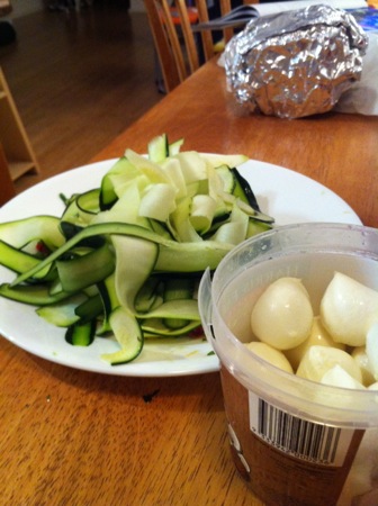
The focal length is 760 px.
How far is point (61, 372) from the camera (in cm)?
45.2
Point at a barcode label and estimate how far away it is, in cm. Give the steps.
Location: (298, 434)
Edge pixels: (250, 414), (345, 454)
Span in the image = sqrt((345 - 250)^2 + (454 - 414)^2) = 103 px
Actual span ≈ 4.5 cm
Depth = focal length * actual span / span in the image = 760 * 4.5 / 103 = 33.2 cm
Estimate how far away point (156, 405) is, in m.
0.429
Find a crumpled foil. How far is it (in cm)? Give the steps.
Location: (295, 61)
Edge pixels: (227, 82), (367, 38)
Span in the image = sqrt((367 - 227)^2 + (82 - 38)^2) = 147 px
Actual span ≈ 14.9 cm
Depth = focal length * actual span / span in the image = 760 * 14.9 / 147 = 77.0 cm
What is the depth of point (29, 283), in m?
0.483
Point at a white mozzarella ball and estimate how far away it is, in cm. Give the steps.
Location: (282, 314)
Edge pixels: (275, 346), (293, 278)
Span in the image = sqrt((293 - 275)^2 + (346 - 278)^2) = 70 px
Actual span ≈ 3.4 cm
Depth = focal length * actual span / span in the image = 760 * 3.4 / 70 = 36.9 cm
